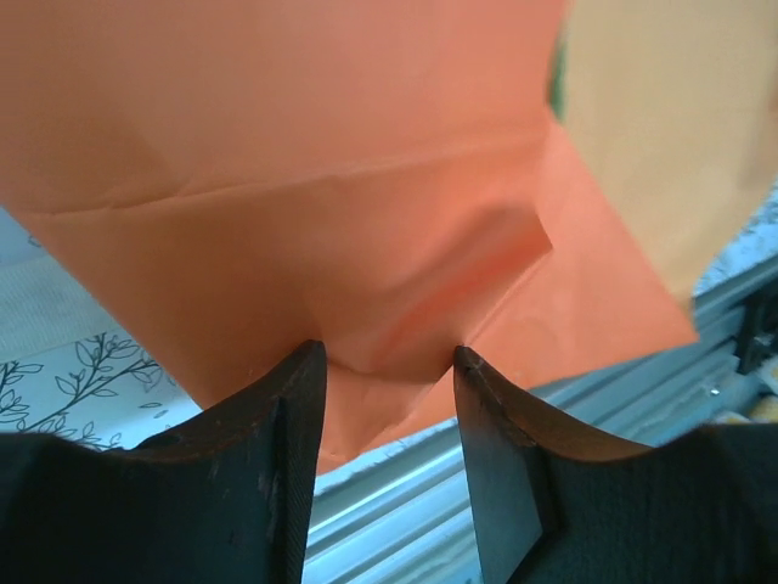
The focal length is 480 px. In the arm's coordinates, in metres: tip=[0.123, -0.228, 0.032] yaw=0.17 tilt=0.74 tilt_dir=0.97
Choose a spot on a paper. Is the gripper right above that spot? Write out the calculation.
Paper: at (260, 177)
Where the gripper would land: (366, 336)
Error right in the picture ≈ -0.030 m
Error up in the picture ≈ 0.055 m
Picture right, in the arm's axes = (cos(yaw), sin(yaw)) = (cos(0.17), sin(0.17)) = (0.986, 0.169)
Picture up, in the arm's axes = (-sin(yaw), cos(yaw)) = (-0.169, 0.986)
Move = error right × picture right + error up × picture up = -0.030 × (0.986, 0.169) + 0.055 × (-0.169, 0.986) = (-0.039, 0.049) m
Target = tip + move = (0.123, -0.228) + (-0.039, 0.049) = (0.084, -0.179) m
Distance to move = √((-0.039)² + 0.049²) = 0.063 m
Lined up (within 0.02 m)? 0.063 ≥ 0.02, so no
